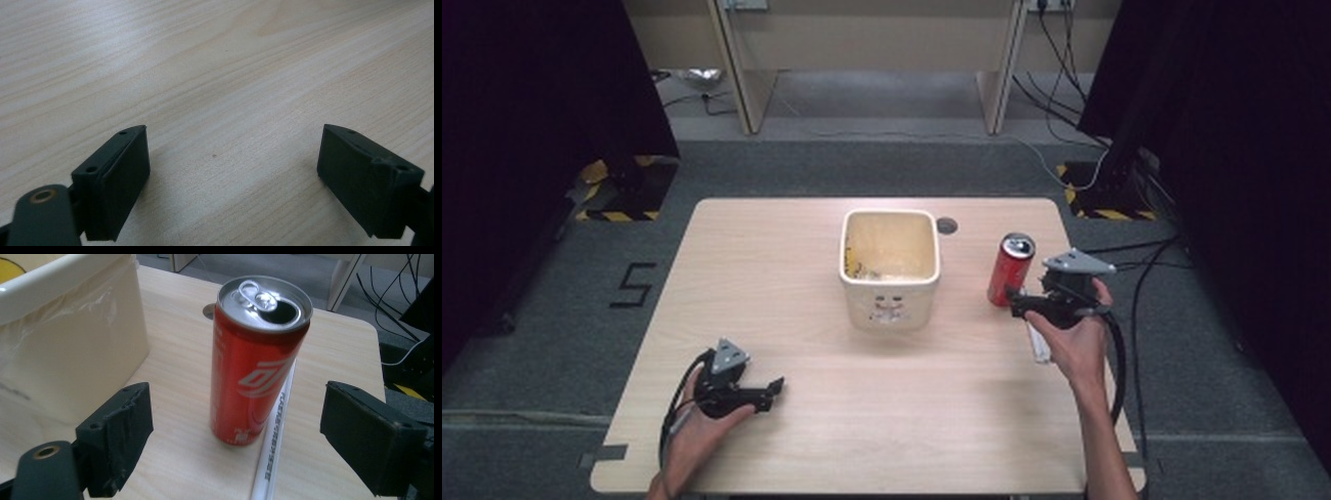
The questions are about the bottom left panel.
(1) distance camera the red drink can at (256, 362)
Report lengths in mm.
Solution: 131 millimeters
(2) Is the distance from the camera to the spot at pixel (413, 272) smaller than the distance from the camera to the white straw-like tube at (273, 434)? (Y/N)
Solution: N
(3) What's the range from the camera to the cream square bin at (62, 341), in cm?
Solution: 16.4 centimeters
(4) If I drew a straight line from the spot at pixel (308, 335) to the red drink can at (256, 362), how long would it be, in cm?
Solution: 24.5 centimeters
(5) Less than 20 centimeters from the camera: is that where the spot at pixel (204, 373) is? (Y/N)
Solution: N
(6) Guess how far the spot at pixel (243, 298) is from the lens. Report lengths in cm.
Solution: 12.9 centimeters
